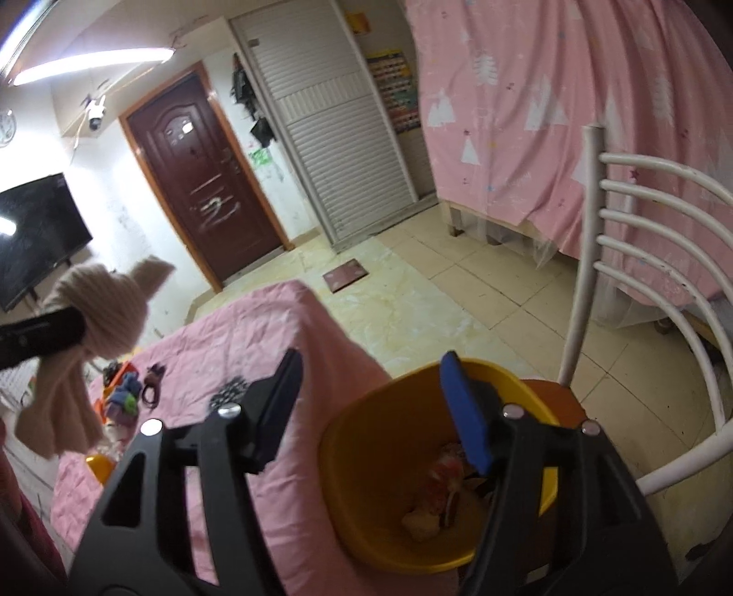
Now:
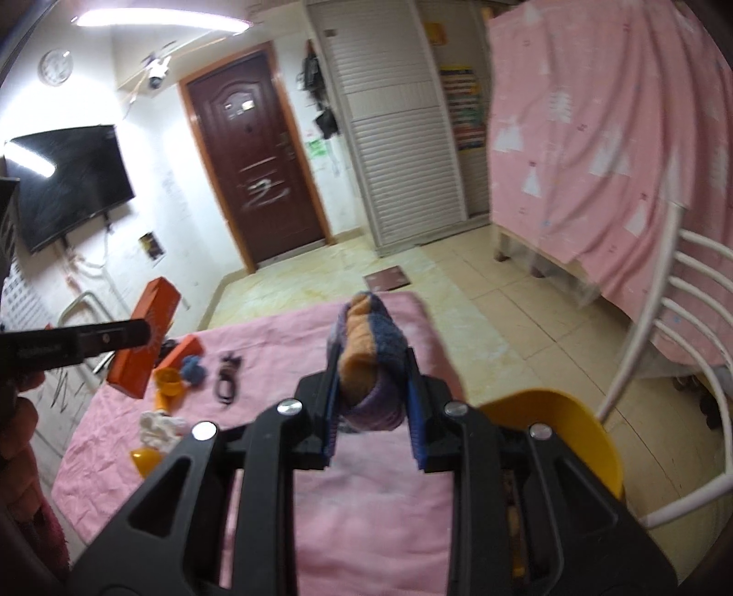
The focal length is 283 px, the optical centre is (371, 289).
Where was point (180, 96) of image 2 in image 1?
[122, 131]
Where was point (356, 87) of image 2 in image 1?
[285, 91]
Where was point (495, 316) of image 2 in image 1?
[455, 290]
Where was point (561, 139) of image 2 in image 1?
[491, 102]
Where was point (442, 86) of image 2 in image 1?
[372, 74]
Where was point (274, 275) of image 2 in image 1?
[239, 290]
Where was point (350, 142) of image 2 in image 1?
[287, 146]
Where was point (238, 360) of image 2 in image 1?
[162, 369]
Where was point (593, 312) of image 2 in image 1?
[558, 270]
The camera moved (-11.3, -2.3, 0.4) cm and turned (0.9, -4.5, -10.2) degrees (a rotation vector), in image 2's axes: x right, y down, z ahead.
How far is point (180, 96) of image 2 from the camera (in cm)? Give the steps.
Same point in image 1: (122, 131)
Lens distortion: too large to triangulate
Estimated depth ~ 163.2 cm
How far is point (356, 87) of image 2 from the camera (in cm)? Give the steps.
Same point in image 1: (285, 91)
Lens distortion: too large to triangulate
Estimated depth ~ 153.0 cm
